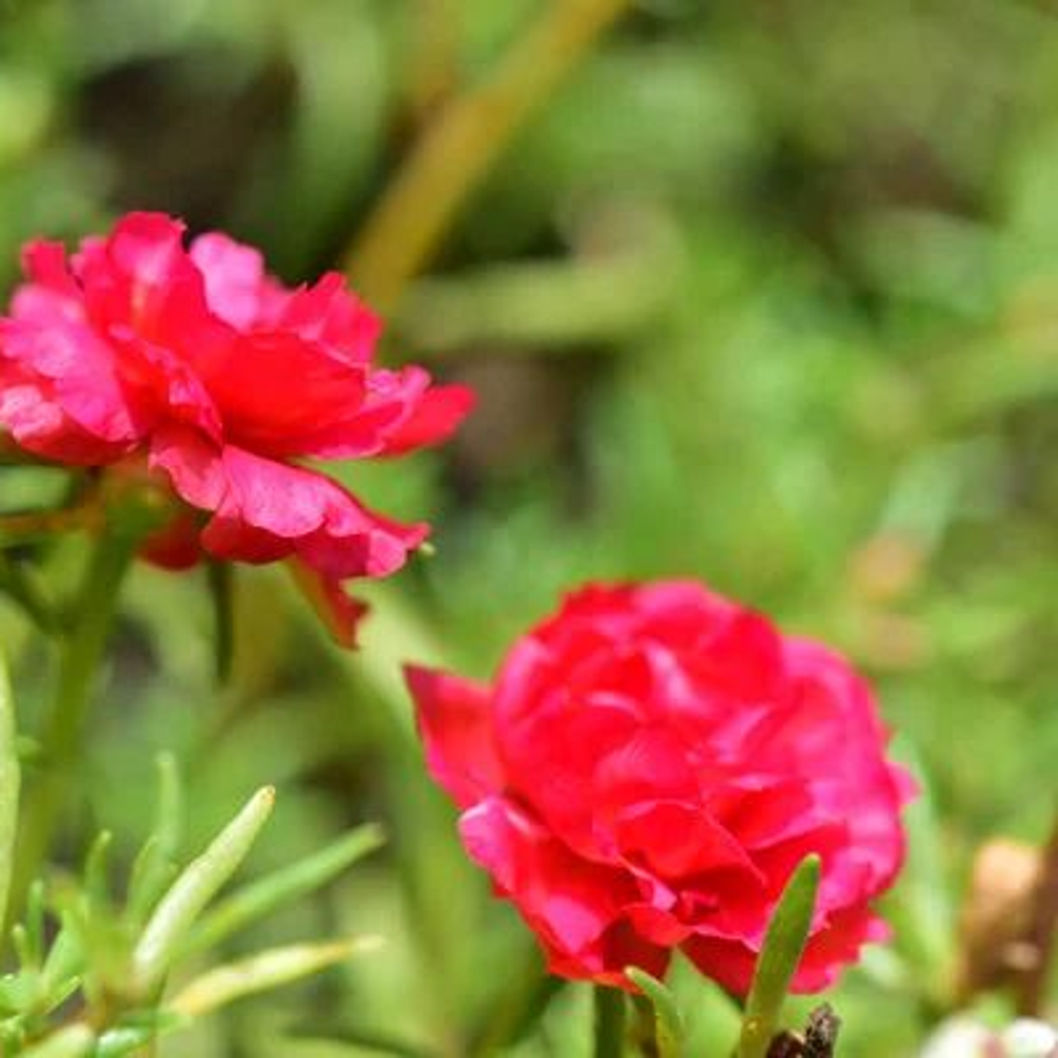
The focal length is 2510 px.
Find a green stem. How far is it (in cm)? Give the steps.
Position in the image: (70, 704)
Opposite edges: (11, 919), (117, 532)
Apparent size = √((117 - 11)² + (919 - 532)²) = 401 px
Real size ≈ 2.9 cm
Depth = focal length × real size / apparent size = 2510 × 2.9 / 401 = 18.2 cm
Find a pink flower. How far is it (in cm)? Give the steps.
Position in the image: (210, 395)
Opposite edges: (14, 305), (427, 527)
Apparent size = √((427 - 14)² + (527 - 305)²) = 469 px
Real size ≈ 3.1 cm
Depth = focal length × real size / apparent size = 2510 × 3.1 / 469 = 16.6 cm
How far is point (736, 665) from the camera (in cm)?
17.8
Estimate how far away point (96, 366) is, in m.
0.165
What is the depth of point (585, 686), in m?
0.175
